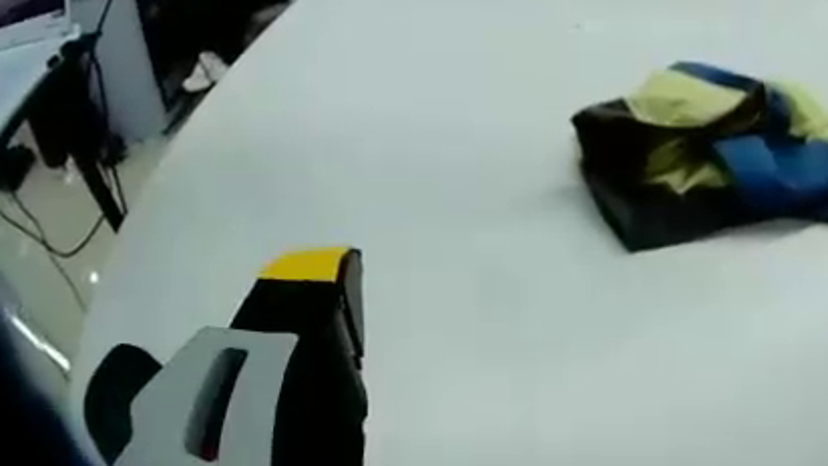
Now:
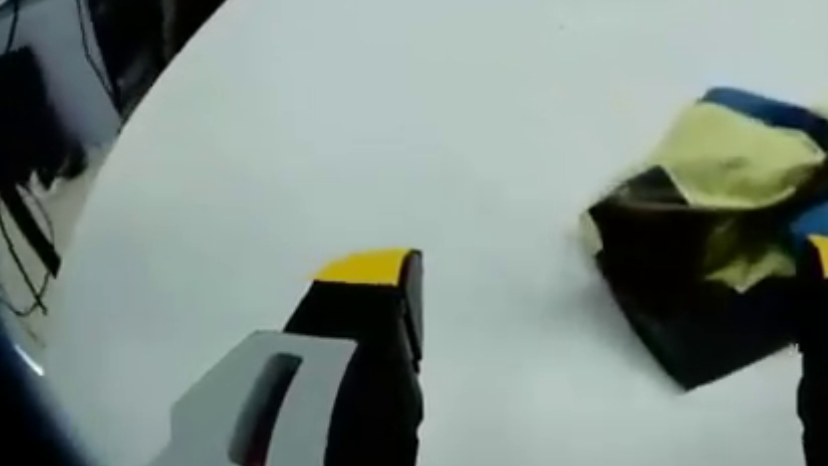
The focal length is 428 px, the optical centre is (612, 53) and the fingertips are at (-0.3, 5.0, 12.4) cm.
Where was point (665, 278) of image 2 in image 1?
[622, 174]
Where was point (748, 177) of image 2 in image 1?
[687, 112]
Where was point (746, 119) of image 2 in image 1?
[698, 79]
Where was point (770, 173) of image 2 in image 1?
[705, 111]
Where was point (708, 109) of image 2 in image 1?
[672, 73]
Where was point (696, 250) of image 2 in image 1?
[644, 154]
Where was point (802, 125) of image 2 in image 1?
[744, 87]
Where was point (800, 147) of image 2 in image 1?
[735, 98]
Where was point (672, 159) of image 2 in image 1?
[634, 96]
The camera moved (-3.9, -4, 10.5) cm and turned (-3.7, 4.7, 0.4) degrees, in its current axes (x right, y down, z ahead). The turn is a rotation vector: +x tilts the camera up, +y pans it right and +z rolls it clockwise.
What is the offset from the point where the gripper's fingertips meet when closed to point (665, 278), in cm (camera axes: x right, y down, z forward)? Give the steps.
In image 1: (622, 174)
Lens distortion: too large to triangulate
Estimated depth ~ 17.5 cm
Right of the camera ~ 2.4 cm
Down from the camera ~ 10.3 cm
Offset = (right, down, depth) - fingertips = (2.4, 10.3, 17.5) - (-0.3, 5.0, 12.4) = (2.7, 5.3, 5.1) cm
Between the fingers? no
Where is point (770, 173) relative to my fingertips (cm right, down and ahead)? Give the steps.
In image 1: (705, 111)
Lens distortion: too large to triangulate
Estimated depth ~ 20.5 cm
Right of the camera ~ 8.2 cm
Down from the camera ~ 6.2 cm
Offset = (right, down, depth) - fingertips = (8.2, 6.2, 20.5) - (-0.3, 5.0, 12.4) = (8.5, 1.2, 8.1) cm
Between the fingers? no
